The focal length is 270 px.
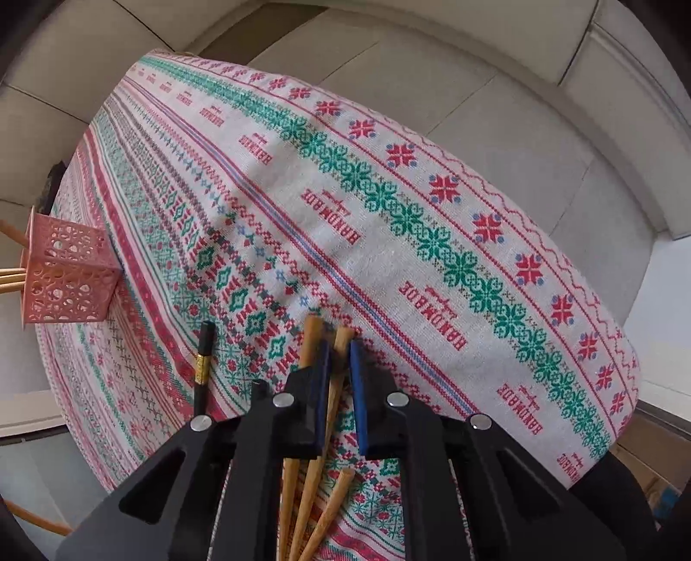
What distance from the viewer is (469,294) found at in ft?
0.373

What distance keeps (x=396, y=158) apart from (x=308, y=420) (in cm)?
12.5

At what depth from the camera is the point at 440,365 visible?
115 mm

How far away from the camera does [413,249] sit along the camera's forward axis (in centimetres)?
12.2

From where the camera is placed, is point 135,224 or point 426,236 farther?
point 135,224

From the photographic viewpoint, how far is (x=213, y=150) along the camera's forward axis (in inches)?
6.23

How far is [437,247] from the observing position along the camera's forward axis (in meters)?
0.118

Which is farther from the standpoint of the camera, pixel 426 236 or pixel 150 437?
pixel 150 437

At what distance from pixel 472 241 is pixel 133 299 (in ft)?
0.803

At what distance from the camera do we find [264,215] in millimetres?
141

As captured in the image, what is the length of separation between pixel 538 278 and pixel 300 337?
4.85 inches

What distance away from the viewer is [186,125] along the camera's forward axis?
0.559 feet

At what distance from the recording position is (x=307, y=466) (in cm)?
12.7

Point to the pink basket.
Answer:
(69, 281)

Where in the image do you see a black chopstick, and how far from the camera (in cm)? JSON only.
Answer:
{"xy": [203, 358], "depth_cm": 14.4}

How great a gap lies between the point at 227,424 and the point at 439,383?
0.307 ft

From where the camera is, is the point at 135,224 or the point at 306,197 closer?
the point at 306,197

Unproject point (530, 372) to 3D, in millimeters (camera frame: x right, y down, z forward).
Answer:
(94, 43, 102)

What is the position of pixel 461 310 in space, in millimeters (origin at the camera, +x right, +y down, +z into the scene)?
(56, 12, 114)
